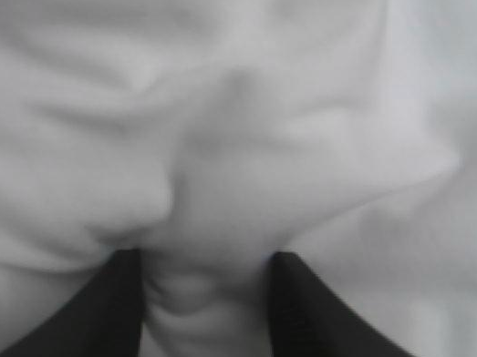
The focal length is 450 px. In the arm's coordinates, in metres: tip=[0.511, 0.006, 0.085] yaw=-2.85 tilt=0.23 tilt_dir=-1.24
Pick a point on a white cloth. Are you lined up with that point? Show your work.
White cloth: at (213, 118)
Going straight down, the gripper lands at: (206, 283)
Offset right in the picture ≈ 0.001 m
Offset up in the picture ≈ 0.045 m
Picture right, in the arm's axes = (cos(yaw), sin(yaw)) = (cos(-2.85), sin(-2.85)) = (-0.958, -0.287)
Picture up, in the arm's axes = (-sin(yaw), cos(yaw)) = (0.287, -0.958)
Move = offset right × picture right + offset up × picture up = 0.001 × (-0.958, -0.287) + 0.045 × (0.287, -0.958) = (0.012, -0.043) m
New position = tip + move = (0.511, 0.006) + (0.012, -0.043) = (0.523, -0.037) m
Distance to move = √(0.012² + (-0.043)²) = 0.045 m
Lined up (within 0.02 m)? 0.045 ≥ 0.02, so no
